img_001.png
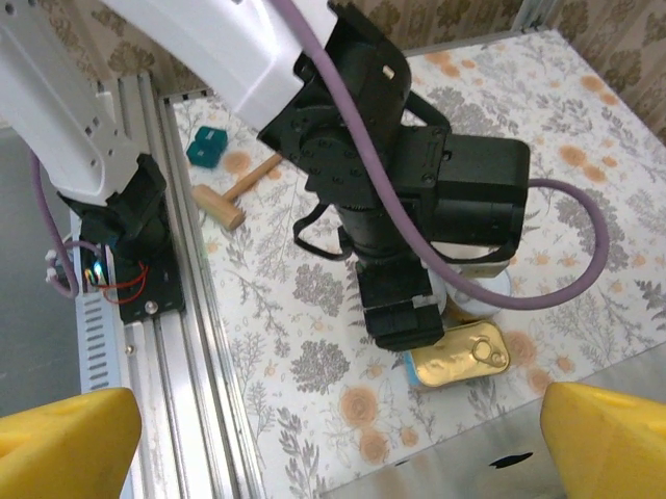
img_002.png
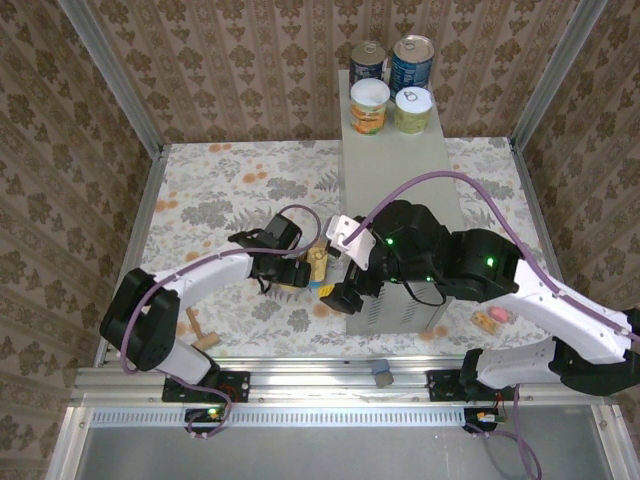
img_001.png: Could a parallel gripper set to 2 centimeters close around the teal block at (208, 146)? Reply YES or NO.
NO
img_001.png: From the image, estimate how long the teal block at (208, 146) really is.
approximately 6.0 centimeters
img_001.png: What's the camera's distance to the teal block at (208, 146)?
approximately 55.4 centimeters
